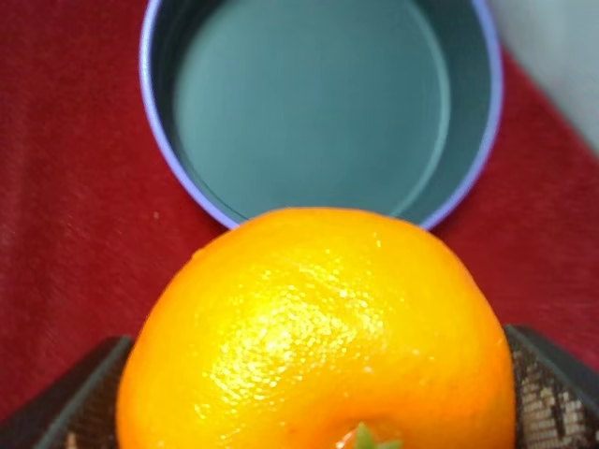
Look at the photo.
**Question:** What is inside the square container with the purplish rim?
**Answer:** The container with the purplish rim is round, not square, and it looks empty.

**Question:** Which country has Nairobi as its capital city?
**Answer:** Nairobi is the capital of Kenya.

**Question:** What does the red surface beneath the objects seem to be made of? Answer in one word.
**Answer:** Fabric

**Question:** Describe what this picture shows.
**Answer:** A shiny orange citrus fruit is close to the camera, in front of an empty round dark container with a purplish-blue rim on a red surface.

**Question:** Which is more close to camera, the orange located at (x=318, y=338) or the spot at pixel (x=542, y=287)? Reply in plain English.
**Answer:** The orange located at (x=318, y=338) is closer to the camera.

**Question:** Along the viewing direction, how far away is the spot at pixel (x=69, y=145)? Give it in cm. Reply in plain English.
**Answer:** Its depth is about 23.1 centimetres.

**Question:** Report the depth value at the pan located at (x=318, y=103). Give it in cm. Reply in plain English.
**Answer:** Around 25.7 centimetres.

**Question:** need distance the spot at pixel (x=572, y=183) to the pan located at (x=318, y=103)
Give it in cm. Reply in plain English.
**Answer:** It comes to 14.3 centimetres.

